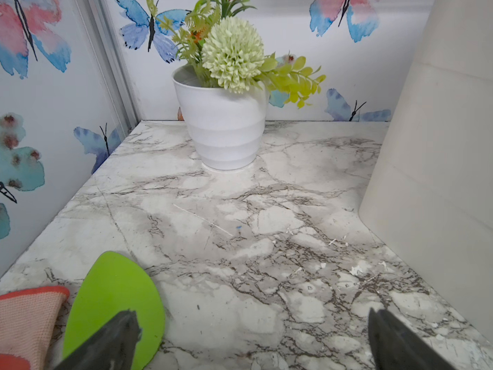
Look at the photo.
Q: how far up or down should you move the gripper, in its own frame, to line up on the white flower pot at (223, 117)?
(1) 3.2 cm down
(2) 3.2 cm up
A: 2
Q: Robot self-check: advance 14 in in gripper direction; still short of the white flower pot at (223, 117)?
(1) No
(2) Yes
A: 1
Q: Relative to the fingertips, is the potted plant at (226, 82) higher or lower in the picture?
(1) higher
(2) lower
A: 1
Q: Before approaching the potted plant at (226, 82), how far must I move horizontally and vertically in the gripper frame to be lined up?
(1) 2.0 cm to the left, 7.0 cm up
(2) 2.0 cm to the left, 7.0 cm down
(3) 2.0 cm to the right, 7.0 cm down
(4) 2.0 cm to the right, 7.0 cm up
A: 1
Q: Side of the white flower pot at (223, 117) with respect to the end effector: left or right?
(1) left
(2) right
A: 1
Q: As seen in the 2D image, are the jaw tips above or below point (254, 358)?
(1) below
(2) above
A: 2
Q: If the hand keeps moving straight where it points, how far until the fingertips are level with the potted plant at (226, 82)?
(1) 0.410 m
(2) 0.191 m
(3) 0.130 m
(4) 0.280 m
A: 2
